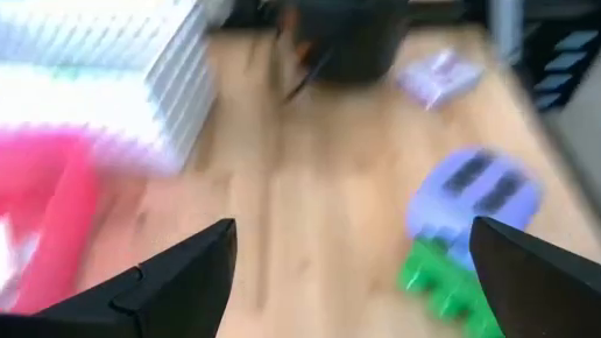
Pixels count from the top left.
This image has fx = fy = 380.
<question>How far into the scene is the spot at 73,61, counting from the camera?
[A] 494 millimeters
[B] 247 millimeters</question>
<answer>[A] 494 millimeters</answer>
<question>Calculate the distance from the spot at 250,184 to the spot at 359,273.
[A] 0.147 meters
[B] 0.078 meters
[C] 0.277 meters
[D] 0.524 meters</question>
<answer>[A] 0.147 meters</answer>
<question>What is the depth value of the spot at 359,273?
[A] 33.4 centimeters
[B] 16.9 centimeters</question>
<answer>[A] 33.4 centimeters</answer>
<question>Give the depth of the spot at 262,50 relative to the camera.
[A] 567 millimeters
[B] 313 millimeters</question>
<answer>[A] 567 millimeters</answer>
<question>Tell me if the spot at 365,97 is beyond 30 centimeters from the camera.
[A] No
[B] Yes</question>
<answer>[B] Yes</answer>
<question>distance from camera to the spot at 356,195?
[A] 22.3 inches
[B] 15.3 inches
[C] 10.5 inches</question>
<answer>[B] 15.3 inches</answer>
